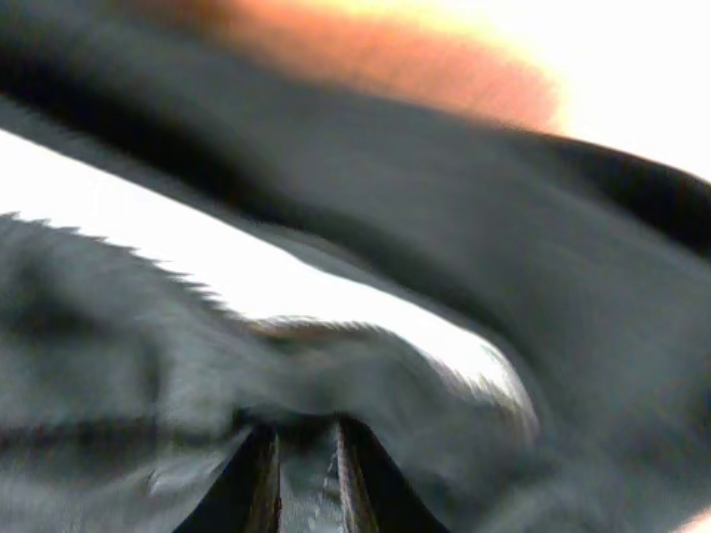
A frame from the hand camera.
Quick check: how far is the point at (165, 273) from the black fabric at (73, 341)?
0.030 m
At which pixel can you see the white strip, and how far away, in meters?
(147, 222), 0.091 m
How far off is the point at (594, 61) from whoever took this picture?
0.072 m
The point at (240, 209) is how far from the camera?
0.089 m
